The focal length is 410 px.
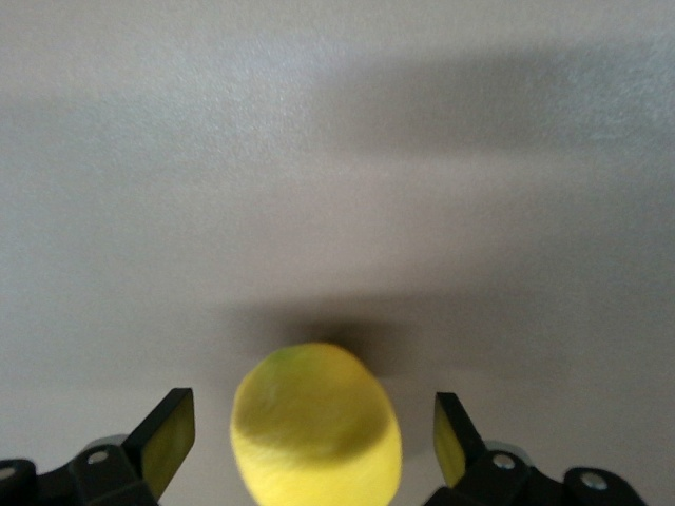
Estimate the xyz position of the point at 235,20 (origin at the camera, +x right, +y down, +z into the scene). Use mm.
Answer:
(-39, -87, 149)

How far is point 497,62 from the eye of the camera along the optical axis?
0.470ft

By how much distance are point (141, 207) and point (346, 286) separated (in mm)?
96

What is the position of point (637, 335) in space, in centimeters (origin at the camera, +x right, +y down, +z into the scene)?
(12.5, 3.3, 17.1)

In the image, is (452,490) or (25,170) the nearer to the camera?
(452,490)

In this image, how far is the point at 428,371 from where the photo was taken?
0.620ft

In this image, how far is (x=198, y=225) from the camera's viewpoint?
0.18m

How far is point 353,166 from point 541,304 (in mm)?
98

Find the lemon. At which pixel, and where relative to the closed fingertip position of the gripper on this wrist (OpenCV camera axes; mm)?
(316, 428), offset (2, -5, -28)

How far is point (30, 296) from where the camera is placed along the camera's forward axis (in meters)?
0.20

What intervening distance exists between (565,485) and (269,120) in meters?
0.15

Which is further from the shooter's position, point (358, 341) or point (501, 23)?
point (358, 341)

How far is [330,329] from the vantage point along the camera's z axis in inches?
7.38

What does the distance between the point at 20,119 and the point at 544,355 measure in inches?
9.73

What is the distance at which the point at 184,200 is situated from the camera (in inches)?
6.88

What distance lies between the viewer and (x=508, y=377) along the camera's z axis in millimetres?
185

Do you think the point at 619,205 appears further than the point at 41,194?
No

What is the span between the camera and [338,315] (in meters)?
0.18
